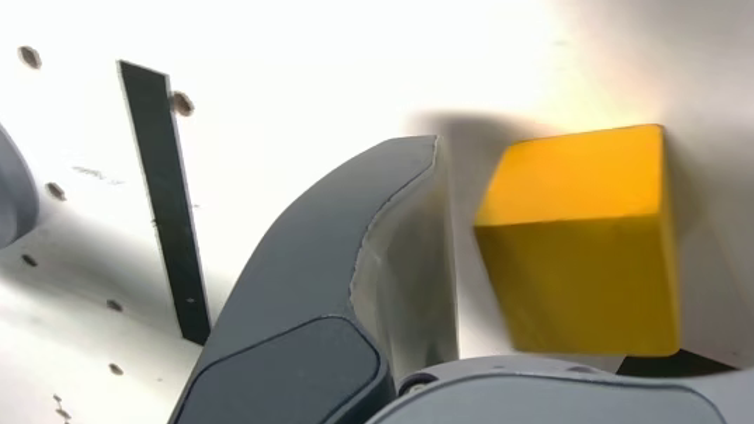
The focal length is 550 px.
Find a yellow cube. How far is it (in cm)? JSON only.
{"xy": [573, 222], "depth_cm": 11.4}
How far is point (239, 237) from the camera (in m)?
0.21
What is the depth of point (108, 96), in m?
0.19
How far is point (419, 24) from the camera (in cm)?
14.3
